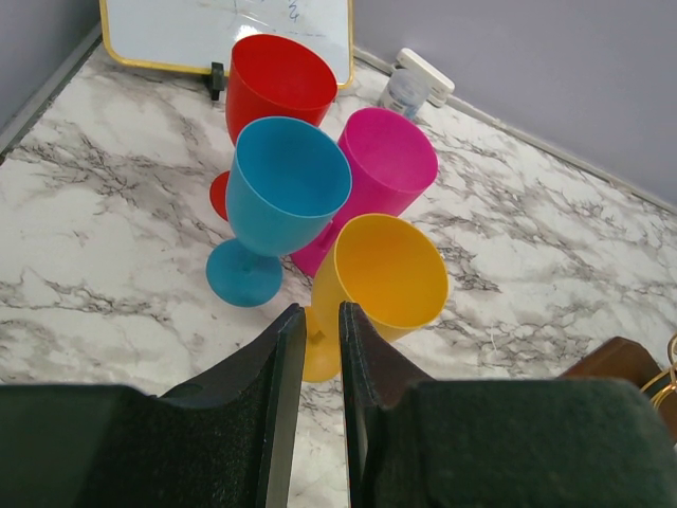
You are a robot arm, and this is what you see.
Q1. How far away from the viewer does the spot at <342, 401> sit in cm? Answer in a sentence.
A1. The spot at <342, 401> is at a depth of 38.6 centimeters.

Q2. Camera distance of the spot at <336, 370> in cm? Answer in a sentence.
A2. From where the picture was taken, the spot at <336, 370> is about 39.6 centimeters away.

Q3. The spot at <282, 277> closer than the spot at <564, 340>?
A3. yes

